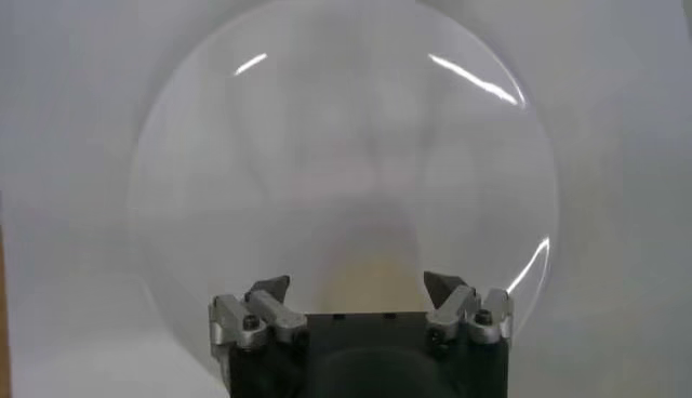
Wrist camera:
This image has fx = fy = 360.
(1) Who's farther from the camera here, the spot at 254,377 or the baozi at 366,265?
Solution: Farther: the baozi at 366,265
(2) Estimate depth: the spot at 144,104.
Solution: 284 millimetres, roughly.
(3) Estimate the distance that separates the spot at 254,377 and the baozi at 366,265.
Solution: My estimate is 156 millimetres.
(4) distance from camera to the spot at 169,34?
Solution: Approximately 291 millimetres.
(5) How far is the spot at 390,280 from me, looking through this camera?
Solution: It's 283 millimetres away.
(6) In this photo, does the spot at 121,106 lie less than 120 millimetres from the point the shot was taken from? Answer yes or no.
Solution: No
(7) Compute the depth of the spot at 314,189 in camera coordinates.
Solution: I'd say 284 millimetres.
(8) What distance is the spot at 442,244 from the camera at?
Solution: Approximately 288 millimetres.
